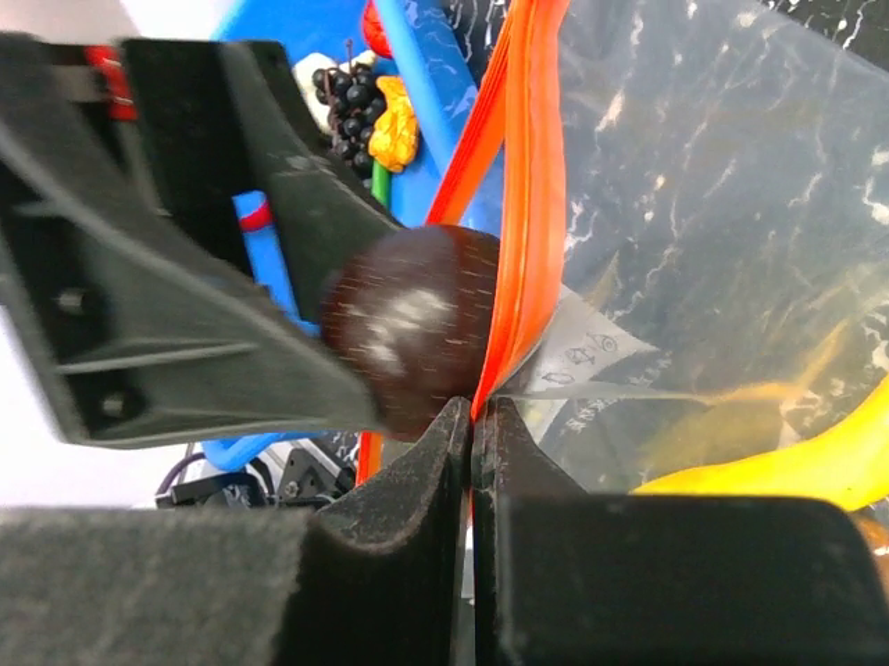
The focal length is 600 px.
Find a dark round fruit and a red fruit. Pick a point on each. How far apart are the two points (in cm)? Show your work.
Dark round fruit: pixel (407, 301), depth ≈ 14.8 cm
Red fruit: pixel (367, 31), depth ≈ 52.3 cm
Gap across the image ≈ 27.9 cm
Depth gap = 52.3 - 14.8 = 37.5 cm
Straight-line distance = √(gap across the image² + depth gap²) = √(27.9² + 37.5²) = 46.7 cm
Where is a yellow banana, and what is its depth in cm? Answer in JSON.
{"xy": [845, 468], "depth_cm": 26.9}
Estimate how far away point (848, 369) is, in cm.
30.6
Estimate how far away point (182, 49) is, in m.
0.18
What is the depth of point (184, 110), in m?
0.18
